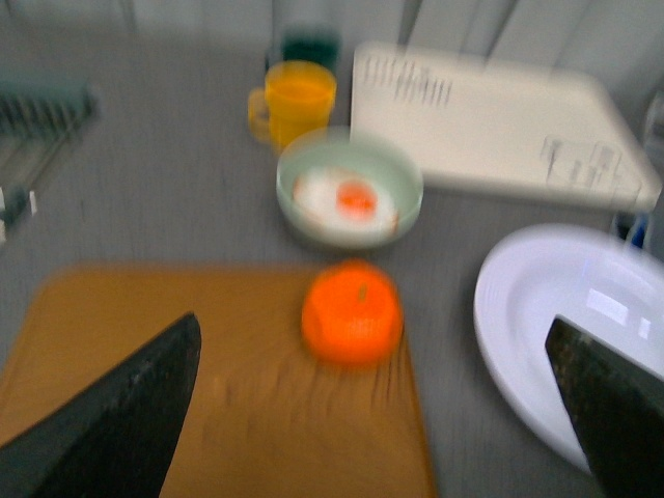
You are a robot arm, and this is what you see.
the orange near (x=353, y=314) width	7 cm
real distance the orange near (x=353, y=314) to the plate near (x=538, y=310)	20 cm
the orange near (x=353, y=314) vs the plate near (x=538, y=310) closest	the orange
